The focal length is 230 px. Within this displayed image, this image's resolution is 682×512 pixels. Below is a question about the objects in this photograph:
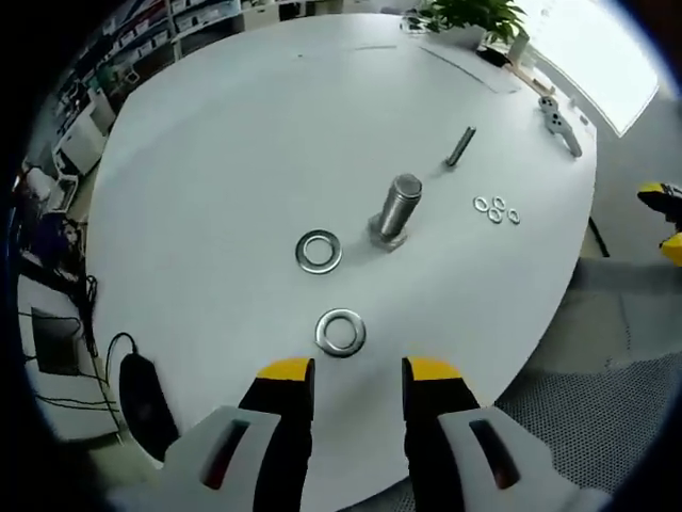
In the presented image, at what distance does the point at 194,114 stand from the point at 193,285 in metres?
0.281

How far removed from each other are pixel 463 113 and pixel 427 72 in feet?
0.503

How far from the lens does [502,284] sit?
17.9 cm

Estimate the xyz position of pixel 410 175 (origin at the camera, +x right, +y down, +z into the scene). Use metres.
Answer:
(0.033, -0.050, 0.125)

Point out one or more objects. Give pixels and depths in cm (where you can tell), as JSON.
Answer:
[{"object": "large threaded stud", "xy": [399, 208], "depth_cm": 13.2}, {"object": "white table", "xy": [234, 139], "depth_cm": 20.9}, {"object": "black mouse", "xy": [139, 389]}, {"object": "thin stud", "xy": [461, 146], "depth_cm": 18.3}]

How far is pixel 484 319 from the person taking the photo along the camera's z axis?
0.167m

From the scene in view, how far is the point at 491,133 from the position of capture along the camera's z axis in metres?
0.256

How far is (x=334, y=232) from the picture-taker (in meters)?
0.180

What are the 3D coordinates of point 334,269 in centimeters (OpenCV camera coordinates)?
(-1.6, 0.7, 17.0)

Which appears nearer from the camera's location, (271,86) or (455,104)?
(271,86)

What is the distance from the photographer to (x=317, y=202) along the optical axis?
188mm

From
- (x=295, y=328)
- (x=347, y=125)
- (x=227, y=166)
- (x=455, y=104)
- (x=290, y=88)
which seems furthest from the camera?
(x=455, y=104)

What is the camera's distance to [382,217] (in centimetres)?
15.3

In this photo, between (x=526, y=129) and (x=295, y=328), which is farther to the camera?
(x=526, y=129)

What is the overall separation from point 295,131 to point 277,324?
20.0 centimetres

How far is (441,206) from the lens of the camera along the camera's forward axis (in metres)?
0.198

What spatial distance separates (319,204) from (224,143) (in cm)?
15.3

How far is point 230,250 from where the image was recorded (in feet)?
0.551
